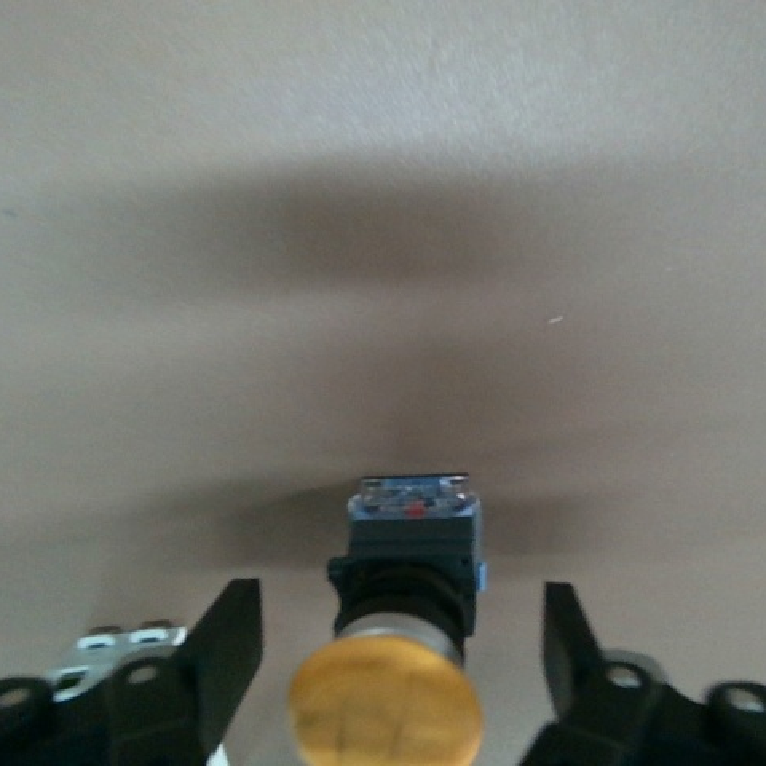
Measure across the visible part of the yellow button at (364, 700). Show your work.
Real size ≈ 3.6 cm
Endpoints: (289, 700), (476, 700)
Size in the image = 476 - 289 = 187 px
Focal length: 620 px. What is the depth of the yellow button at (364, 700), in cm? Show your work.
Depth = focal length * real size / size in the image = 620 * 3.6 / 187 = 11.9 cm
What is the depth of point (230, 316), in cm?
16.9
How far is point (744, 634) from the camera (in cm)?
21.0
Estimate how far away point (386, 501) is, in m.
0.174
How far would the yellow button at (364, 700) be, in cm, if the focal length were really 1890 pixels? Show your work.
Depth = focal length * real size / size in the image = 1890 * 3.6 / 187 = 36.4 cm
